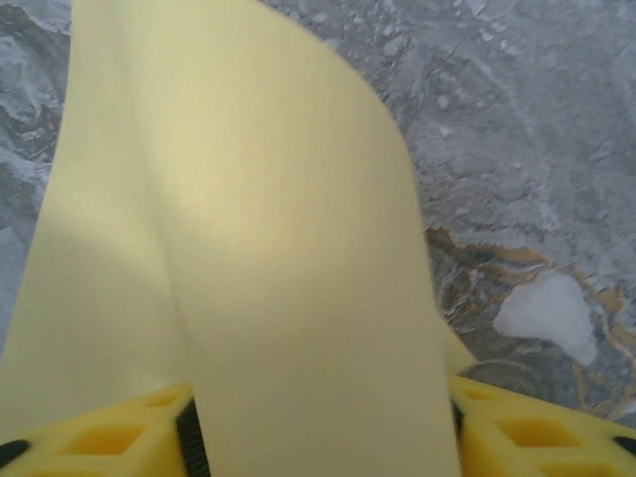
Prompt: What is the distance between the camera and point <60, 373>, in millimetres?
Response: About 126 millimetres.

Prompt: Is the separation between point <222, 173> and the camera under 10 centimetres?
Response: Yes

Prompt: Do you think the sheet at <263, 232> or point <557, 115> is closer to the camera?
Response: The sheet at <263, 232> is in front.

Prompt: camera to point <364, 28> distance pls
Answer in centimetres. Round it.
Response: Its depth is about 10 centimetres.

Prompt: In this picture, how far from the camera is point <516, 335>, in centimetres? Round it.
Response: About 9 centimetres.

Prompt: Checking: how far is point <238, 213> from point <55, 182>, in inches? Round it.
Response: 4 inches or so.

